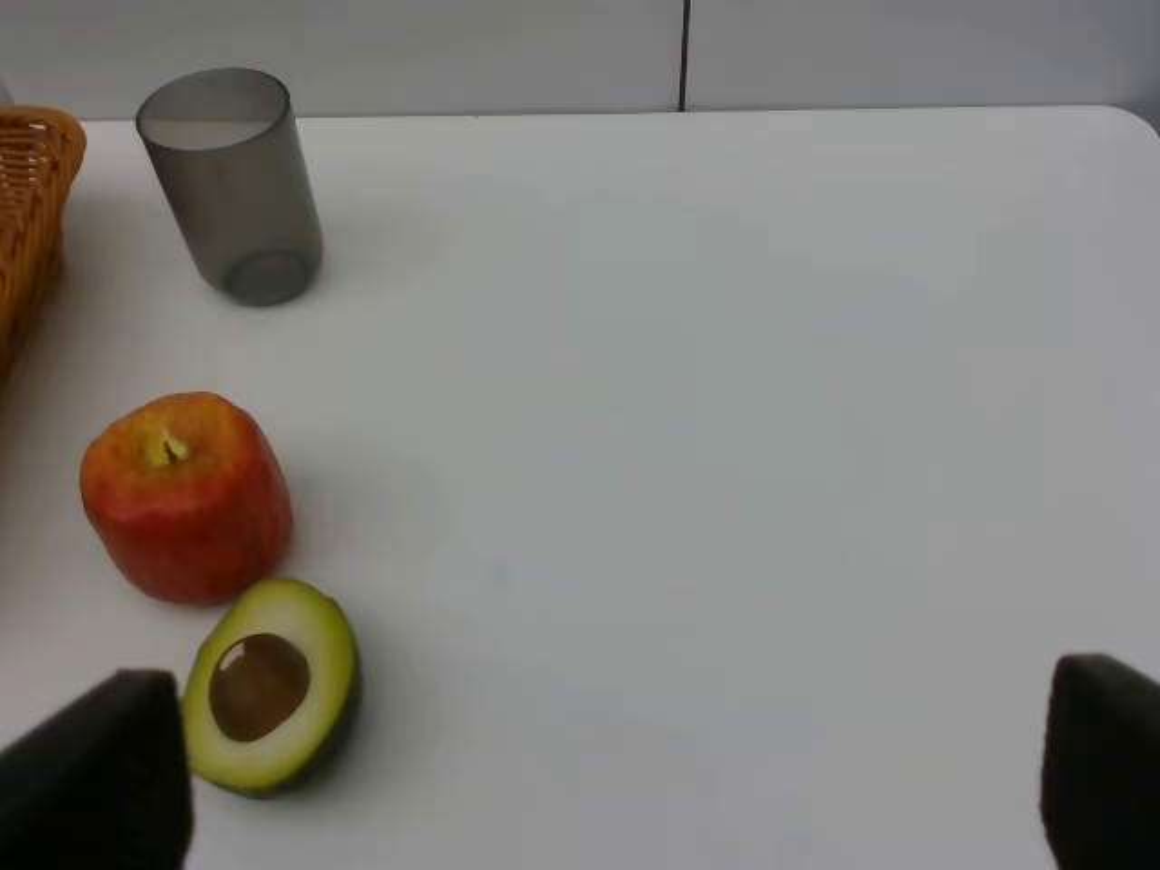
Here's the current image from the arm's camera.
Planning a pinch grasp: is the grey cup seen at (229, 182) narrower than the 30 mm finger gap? no
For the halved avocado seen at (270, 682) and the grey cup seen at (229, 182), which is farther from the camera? the grey cup
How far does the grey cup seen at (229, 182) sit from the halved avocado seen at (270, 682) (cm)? 25.5 cm
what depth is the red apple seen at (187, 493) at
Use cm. 40.1 cm
